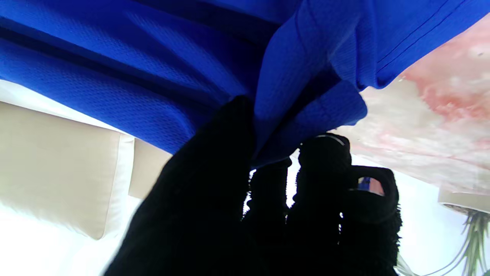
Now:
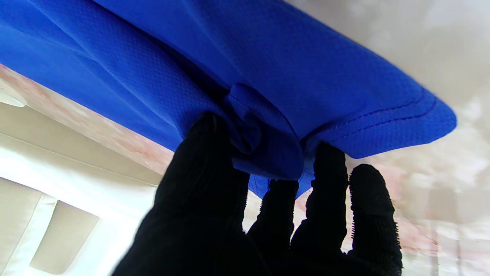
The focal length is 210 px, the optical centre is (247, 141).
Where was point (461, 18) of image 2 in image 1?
out of view
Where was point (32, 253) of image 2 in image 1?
[127, 184]
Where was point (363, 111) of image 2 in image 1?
moved
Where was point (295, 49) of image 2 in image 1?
moved
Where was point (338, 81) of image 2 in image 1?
moved
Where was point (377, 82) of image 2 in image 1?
moved
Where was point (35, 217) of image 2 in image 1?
[120, 155]
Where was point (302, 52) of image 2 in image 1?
moved
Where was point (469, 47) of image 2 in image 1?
out of view
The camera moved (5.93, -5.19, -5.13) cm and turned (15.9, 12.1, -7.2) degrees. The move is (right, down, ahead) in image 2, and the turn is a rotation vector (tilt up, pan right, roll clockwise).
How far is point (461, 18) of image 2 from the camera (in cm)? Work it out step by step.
Same point in image 1: out of view, so can't triangulate
Depth by eye ≈ 6.2 cm
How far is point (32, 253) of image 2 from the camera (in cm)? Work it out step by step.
Same point in image 1: (127, 184)
Lens distortion: too large to triangulate
Depth by eye ≈ 39.7 cm
